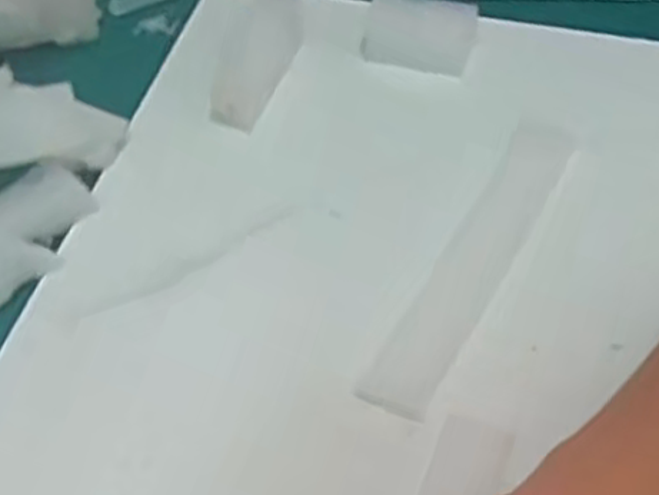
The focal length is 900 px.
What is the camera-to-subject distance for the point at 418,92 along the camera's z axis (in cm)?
49.4

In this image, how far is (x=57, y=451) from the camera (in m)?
0.386

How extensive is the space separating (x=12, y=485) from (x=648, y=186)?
31.8cm

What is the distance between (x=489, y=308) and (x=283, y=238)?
0.109m

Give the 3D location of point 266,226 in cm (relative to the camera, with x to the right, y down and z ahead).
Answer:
(-2.9, -0.9, 45.5)

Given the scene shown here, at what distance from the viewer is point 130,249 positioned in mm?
457

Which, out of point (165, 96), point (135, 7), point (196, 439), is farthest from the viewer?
point (135, 7)

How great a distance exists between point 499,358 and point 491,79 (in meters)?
0.176

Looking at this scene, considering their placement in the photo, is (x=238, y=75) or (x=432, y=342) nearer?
(x=432, y=342)

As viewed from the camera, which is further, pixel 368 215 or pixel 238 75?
pixel 238 75

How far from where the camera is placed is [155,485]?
37.7cm

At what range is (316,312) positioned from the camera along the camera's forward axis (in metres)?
0.417

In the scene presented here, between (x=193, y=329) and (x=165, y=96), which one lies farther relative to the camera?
(x=165, y=96)

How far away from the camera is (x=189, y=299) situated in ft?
1.427

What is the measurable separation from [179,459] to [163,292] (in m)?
0.089

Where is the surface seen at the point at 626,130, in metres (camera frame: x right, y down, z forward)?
(0.155, -0.061, 0.460)

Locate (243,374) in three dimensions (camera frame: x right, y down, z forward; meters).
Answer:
(-0.037, 0.056, 0.400)

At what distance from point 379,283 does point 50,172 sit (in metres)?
0.172

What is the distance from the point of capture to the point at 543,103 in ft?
1.568

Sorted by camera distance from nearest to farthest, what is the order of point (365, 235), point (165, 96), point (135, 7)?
point (365, 235) → point (165, 96) → point (135, 7)

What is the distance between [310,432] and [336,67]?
0.214 m

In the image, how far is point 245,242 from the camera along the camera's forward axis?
0.450m

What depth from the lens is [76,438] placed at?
15.35 inches
